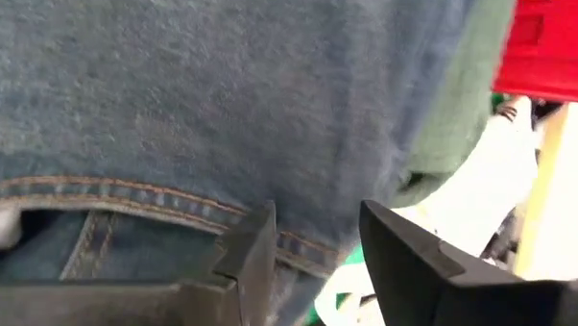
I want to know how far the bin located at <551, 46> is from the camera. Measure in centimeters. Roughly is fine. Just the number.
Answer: 25
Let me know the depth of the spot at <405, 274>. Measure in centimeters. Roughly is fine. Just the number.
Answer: 7
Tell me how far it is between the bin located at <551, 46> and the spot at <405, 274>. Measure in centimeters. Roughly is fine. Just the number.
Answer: 29
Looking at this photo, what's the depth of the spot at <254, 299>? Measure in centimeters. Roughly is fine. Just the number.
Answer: 6
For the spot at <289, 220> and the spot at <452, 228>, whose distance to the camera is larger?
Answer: spot at <452, 228>
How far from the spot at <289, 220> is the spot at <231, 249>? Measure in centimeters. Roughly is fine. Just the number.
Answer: 5
